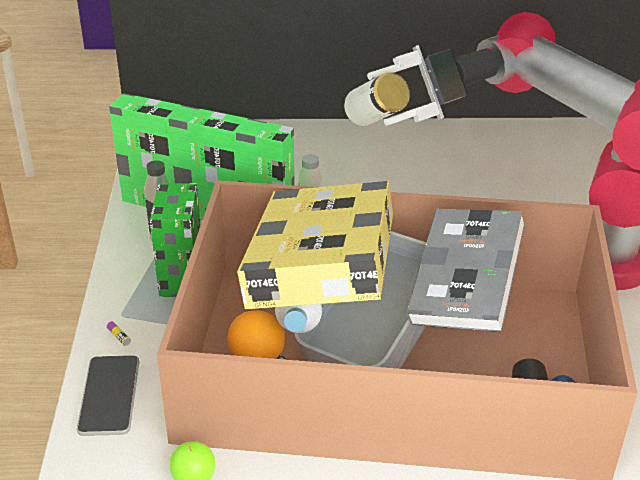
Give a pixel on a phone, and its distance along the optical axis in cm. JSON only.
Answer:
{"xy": [108, 396], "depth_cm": 141.9}

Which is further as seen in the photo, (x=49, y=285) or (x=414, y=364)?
(x=49, y=285)

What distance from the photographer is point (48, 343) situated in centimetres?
247.9

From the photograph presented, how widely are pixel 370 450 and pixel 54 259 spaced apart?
1.65 metres

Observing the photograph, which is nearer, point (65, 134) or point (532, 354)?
point (532, 354)

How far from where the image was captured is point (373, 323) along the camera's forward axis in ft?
4.83

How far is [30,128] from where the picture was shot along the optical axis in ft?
10.85

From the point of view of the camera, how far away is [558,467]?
1.30m

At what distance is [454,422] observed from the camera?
1.27 meters

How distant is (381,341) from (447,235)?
18.3 centimetres

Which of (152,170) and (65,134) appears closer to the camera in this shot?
(152,170)

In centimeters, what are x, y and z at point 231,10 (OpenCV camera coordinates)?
(-17.2, -44.5, 191.3)

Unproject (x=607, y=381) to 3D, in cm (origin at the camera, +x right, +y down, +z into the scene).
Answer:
(39.0, 19.2, 133.8)

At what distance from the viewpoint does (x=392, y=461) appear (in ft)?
4.37

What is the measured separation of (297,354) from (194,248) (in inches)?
9.00

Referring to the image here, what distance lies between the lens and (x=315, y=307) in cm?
134.2

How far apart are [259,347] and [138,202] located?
1.750 feet

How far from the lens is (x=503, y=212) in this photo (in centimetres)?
143.5
